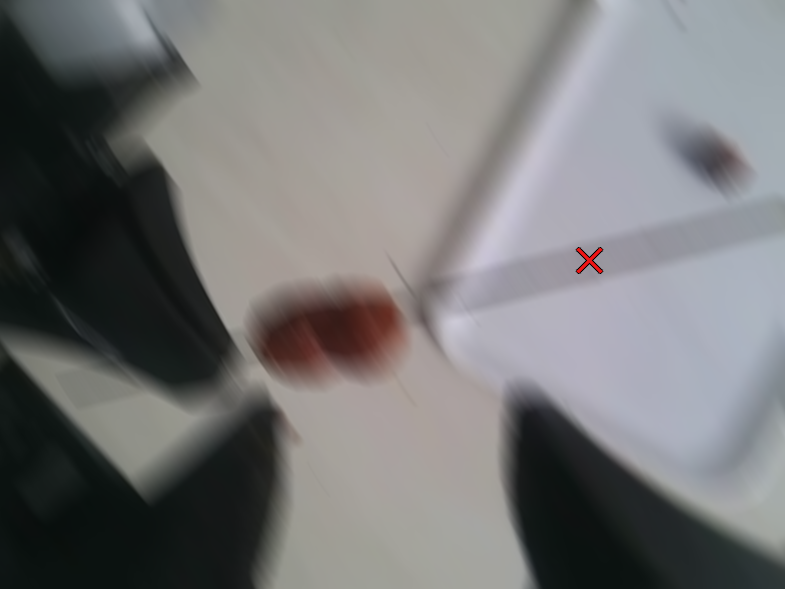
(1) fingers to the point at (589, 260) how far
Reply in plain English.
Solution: Close to 10.5 inches.
